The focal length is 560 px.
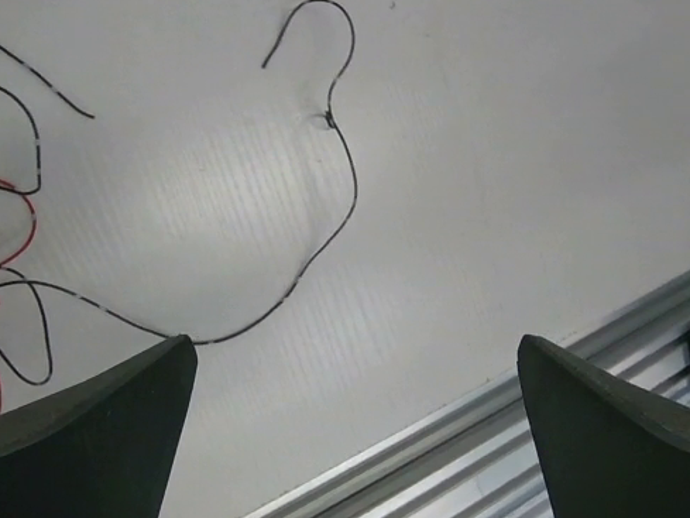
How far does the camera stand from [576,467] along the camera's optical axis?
0.11 m

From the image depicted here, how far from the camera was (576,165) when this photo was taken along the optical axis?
38.0cm

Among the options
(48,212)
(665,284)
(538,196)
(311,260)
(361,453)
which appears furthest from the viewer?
(665,284)

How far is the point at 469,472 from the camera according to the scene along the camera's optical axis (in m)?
0.37

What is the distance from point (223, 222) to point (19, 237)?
95mm

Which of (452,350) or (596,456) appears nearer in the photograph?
(596,456)

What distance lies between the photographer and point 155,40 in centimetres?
27.1

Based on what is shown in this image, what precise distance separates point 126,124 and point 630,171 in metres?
0.34

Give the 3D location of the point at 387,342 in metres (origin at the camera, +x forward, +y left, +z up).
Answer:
(0.338, -0.024, -0.052)

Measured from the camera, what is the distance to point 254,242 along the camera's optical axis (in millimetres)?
300

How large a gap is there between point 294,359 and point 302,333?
0.02 metres

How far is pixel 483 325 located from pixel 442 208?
0.09 m

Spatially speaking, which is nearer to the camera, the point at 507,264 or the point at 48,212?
the point at 48,212

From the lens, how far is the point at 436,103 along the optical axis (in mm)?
334

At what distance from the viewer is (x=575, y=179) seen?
381 millimetres

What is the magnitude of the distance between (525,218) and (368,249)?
0.12 m

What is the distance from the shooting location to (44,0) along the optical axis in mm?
253

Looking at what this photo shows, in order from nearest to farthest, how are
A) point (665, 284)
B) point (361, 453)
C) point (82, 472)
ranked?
point (82, 472) → point (361, 453) → point (665, 284)

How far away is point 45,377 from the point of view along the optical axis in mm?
267

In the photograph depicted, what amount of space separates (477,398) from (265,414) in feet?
0.49

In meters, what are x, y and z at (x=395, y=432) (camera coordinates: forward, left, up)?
(0.349, -0.031, -0.113)

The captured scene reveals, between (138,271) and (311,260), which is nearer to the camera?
(138,271)

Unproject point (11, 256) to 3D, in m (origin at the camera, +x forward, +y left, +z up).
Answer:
(0.256, 0.158, 0.001)
